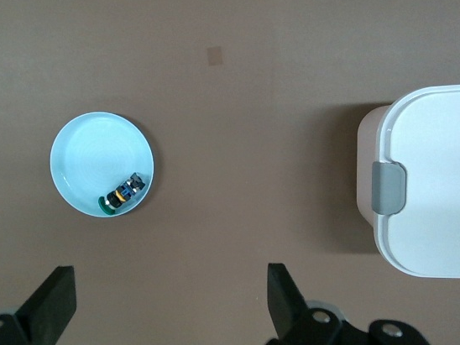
- the blue plate near 91,153_width: 7.4 inches
- greater camera distance (the box near 422,181, the blue plate near 91,153): the blue plate
